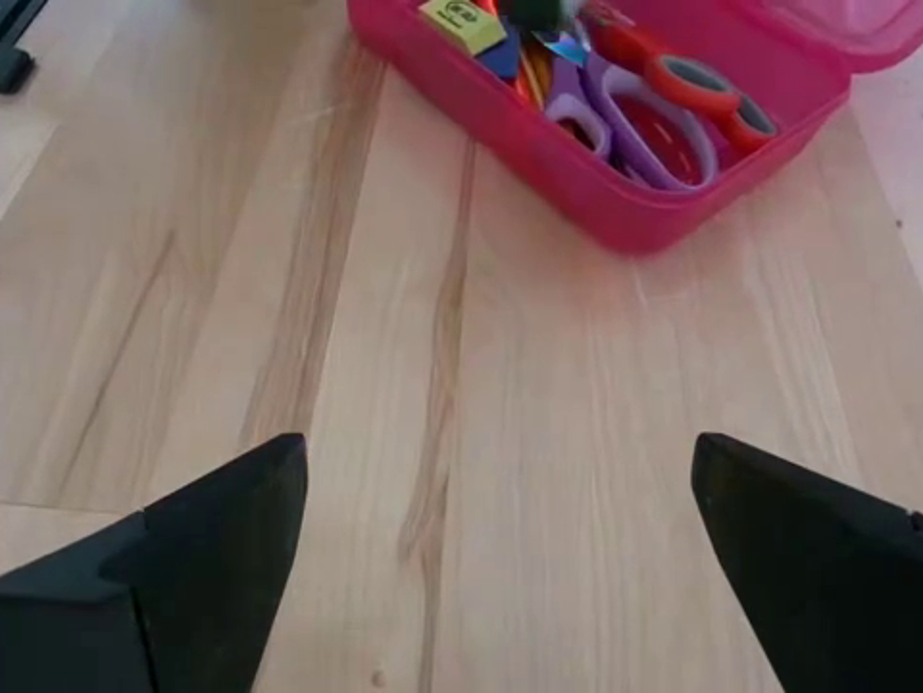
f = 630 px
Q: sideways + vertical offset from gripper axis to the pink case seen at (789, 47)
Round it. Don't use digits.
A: Right: fifteen centimetres, then up: eight centimetres.
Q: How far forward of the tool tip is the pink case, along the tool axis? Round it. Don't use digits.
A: Twenty-one centimetres.
